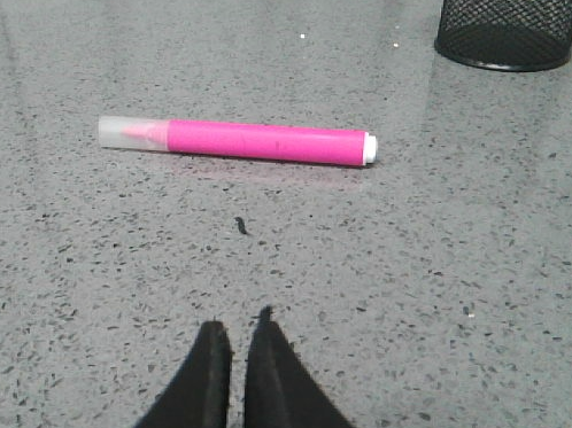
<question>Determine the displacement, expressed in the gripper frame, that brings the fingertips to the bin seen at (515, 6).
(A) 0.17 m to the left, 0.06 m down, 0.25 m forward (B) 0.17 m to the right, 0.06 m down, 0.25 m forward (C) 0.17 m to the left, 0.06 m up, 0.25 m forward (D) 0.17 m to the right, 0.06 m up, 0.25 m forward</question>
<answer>D</answer>
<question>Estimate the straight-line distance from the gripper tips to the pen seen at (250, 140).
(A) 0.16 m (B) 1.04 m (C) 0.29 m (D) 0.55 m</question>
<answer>A</answer>
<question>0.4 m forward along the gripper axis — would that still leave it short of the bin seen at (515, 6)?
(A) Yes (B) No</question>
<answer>B</answer>
